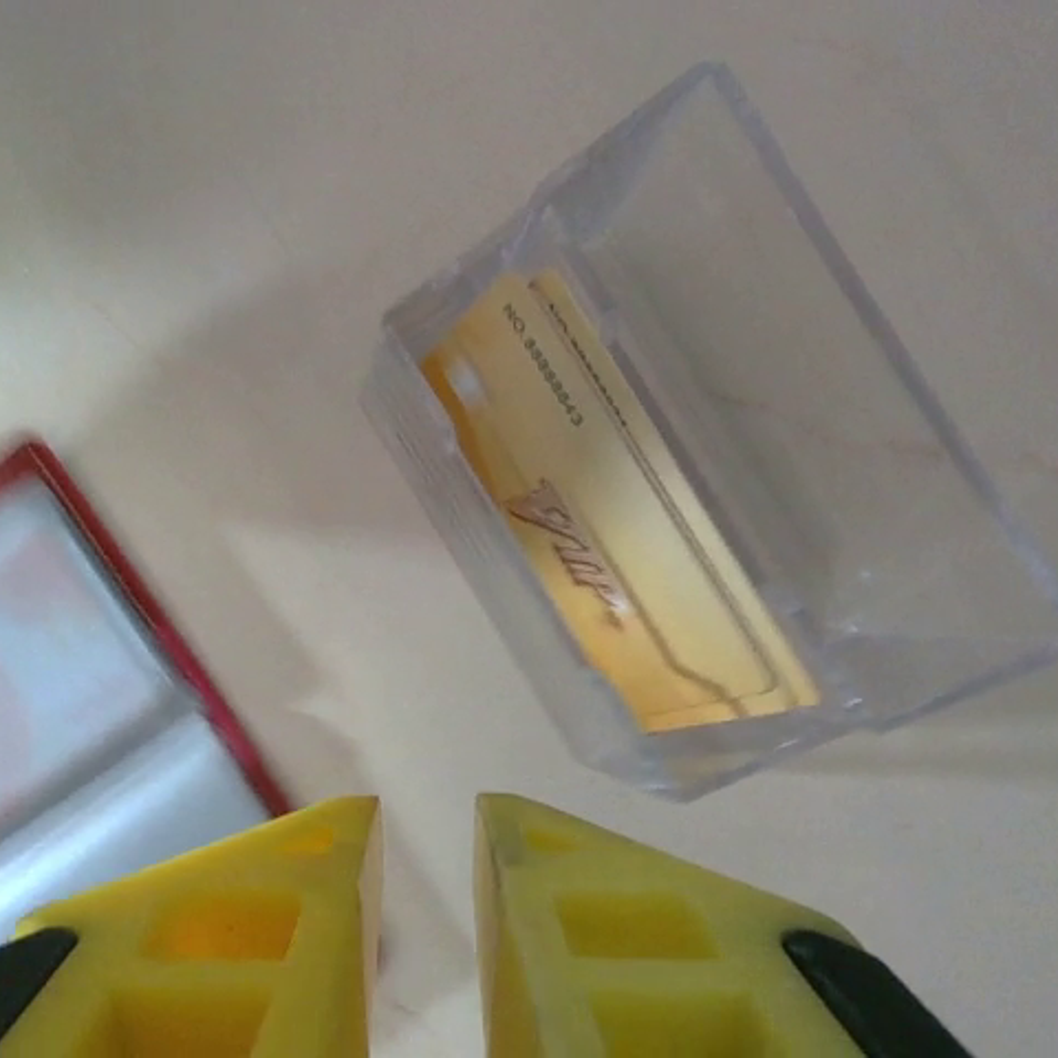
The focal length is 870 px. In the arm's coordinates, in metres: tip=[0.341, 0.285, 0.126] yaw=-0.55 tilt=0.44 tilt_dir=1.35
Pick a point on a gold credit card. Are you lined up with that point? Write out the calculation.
Gold credit card: at (664, 611)
Spot straight below the gripper: (498, 650)
Gap right in the image ≈ 0.032 m
Gap up in the image ≈ 0.016 m
Image right, in the arm's axes = (cos(yaw), sin(yaw)) = (cos(-0.55), sin(-0.55)) = (0.853, -0.523)
Image up, in the arm's axes = (-sin(yaw), cos(yaw)) = (0.523, 0.853)
Move = gap right · image right + gap up · image up = 0.032 · (0.853, -0.523) + 0.016 · (0.523, 0.853) = (0.036, -0.003) m
Goal = tip + move = (0.341, 0.285) + (0.036, -0.003) = (0.377, 0.282) m
Distance to move = √(0.036² + (-0.003)²) = 0.036 m
Lined up (within 0.02 m)? 0.036 ≥ 0.02, so no
